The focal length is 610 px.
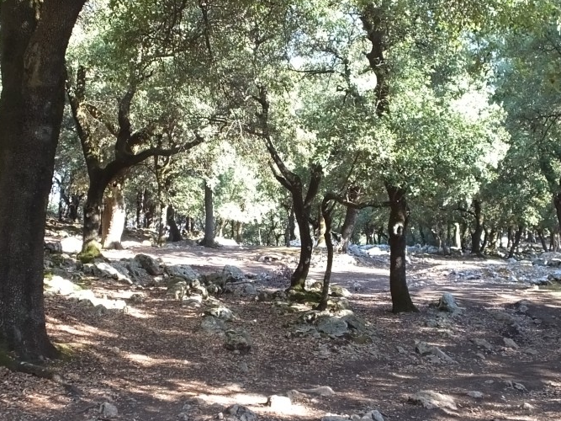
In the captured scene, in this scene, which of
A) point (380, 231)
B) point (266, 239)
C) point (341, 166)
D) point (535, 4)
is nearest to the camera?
point (535, 4)

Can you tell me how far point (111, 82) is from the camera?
14.0m

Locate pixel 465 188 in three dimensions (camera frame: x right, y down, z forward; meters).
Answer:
(5.18, -0.63, 17.07)

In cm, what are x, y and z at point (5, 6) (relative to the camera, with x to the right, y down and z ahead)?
(-310, -230, 688)

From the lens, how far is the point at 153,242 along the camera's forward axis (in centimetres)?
3501

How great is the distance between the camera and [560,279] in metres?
22.4

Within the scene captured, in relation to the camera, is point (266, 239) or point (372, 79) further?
point (266, 239)

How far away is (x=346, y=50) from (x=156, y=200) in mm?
23114

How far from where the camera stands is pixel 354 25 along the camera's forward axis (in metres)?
12.9

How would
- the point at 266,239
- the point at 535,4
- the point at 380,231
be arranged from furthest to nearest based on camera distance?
the point at 266,239 → the point at 380,231 → the point at 535,4

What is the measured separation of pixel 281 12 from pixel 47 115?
5511mm

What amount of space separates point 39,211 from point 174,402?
2630mm

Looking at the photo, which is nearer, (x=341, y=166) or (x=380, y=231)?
(x=341, y=166)

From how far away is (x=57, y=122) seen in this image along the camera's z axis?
6927mm

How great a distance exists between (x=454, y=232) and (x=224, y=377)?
51.9 meters

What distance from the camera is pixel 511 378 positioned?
29.1ft

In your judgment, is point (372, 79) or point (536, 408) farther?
point (372, 79)

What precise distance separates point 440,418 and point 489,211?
140 ft

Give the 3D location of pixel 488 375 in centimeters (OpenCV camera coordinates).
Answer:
(314, 248, 925)

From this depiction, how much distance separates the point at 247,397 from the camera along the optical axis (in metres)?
7.19

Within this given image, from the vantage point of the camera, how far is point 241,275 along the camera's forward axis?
18947 millimetres

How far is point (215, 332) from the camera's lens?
10.3 metres

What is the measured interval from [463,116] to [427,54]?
1.53 m
